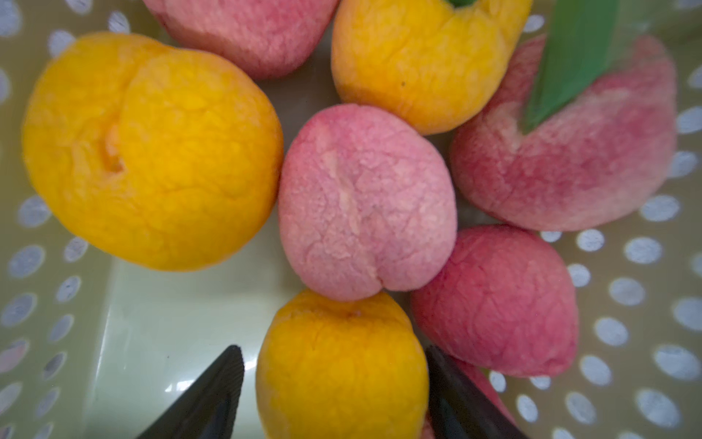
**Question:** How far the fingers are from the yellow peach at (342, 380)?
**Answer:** 0.03 metres

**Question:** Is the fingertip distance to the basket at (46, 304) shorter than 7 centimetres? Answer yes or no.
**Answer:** no

